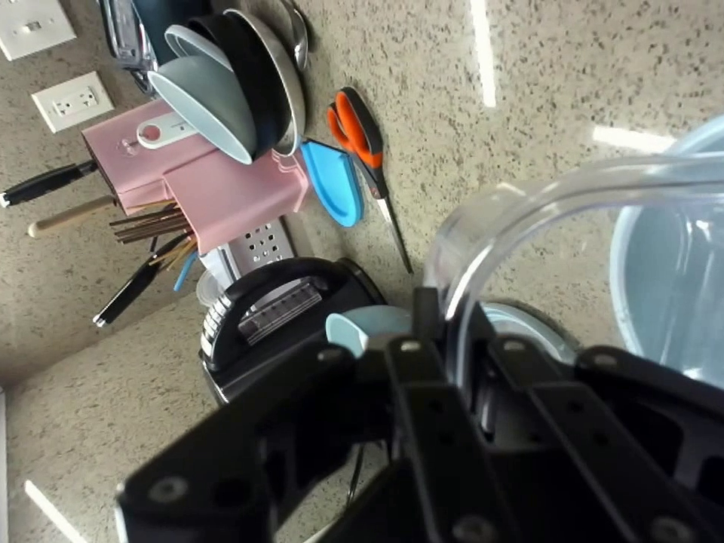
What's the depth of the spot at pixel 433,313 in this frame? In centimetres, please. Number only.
15.0
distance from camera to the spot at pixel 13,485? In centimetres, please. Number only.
81.8
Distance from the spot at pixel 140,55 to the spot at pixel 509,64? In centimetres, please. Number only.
54.2
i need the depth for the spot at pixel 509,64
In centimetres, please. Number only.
34.9
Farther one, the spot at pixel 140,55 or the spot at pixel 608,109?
spot at pixel 140,55
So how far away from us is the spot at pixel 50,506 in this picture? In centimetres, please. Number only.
76.7
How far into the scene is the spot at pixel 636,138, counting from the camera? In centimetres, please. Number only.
30.0
